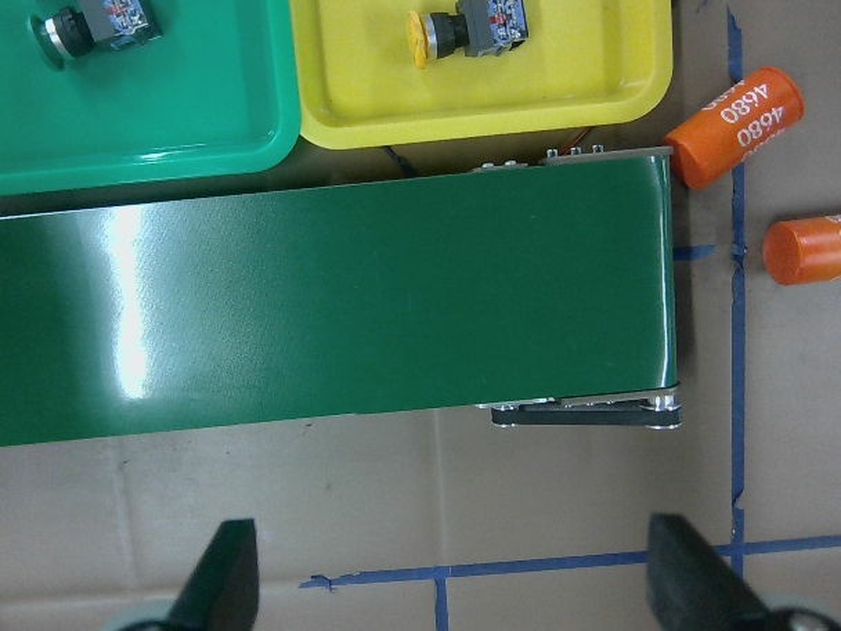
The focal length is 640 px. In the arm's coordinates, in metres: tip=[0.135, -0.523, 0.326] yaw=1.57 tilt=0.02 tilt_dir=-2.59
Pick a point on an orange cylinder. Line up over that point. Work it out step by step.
Orange cylinder: at (765, 104)
Where the gripper would land: (425, 358)
Gap right in the image ≈ 0.226 m
Gap up in the image ≈ 0.163 m
Image right, in the arm's axes = (cos(yaw), sin(yaw)) = (cos(1.57), sin(1.57)) = (0.001, 1.000)
Image up, in the arm's axes = (-sin(yaw), cos(yaw)) = (-1.000, 0.001)
Move = gap right · image right + gap up · image up = 0.226 · (0.001, 1.000) + 0.163 · (-1.000, 0.001) = (-0.163, 0.226) m
New position = tip + move = (0.135, -0.523) + (-0.163, 0.226) = (-0.028, -0.297) m
Length of the move = √((-0.163)² + 0.226²) = 0.279 m
Lined up before moving (within 0.02 m)? 0.279 ≥ 0.02, so no
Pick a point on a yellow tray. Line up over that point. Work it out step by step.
Yellow tray: at (594, 64)
Where the gripper would land: (425, 358)
Gap right in the image ≈ 0.125 m
Gap up in the image ≈ 0.201 m
Image right, in the arm's axes = (cos(yaw), sin(yaw)) = (cos(1.57), sin(1.57)) = (0.001, 1.000)
Image up, in the arm's axes = (-sin(yaw), cos(yaw)) = (-1.000, 0.001)
Move = gap right · image right + gap up · image up = 0.125 · (0.001, 1.000) + 0.201 · (-1.000, 0.001) = (-0.201, 0.125) m
New position = tip + move = (0.135, -0.523) + (-0.201, 0.125) = (-0.066, -0.398) m
Length of the move = √((-0.201)² + 0.125²) = 0.237 m
Lined up before moving (within 0.02 m)? 0.237 ≥ 0.02, so no
